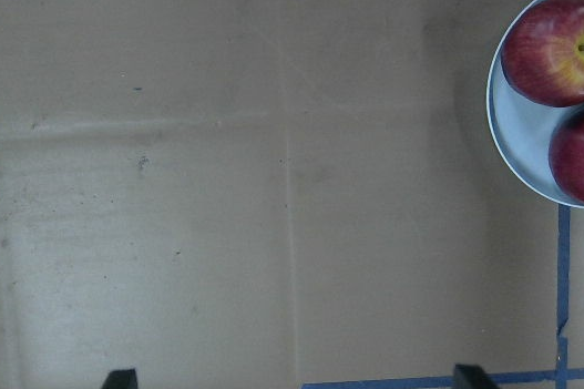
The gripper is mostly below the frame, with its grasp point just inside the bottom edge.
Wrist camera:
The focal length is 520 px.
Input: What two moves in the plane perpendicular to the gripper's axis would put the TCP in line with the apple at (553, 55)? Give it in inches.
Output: right by 7.6 inches, then up by 5.1 inches
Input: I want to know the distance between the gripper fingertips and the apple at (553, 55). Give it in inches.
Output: 12.2 inches
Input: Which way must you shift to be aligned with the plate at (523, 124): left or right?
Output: right
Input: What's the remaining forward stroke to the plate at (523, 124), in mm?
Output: 268 millimetres
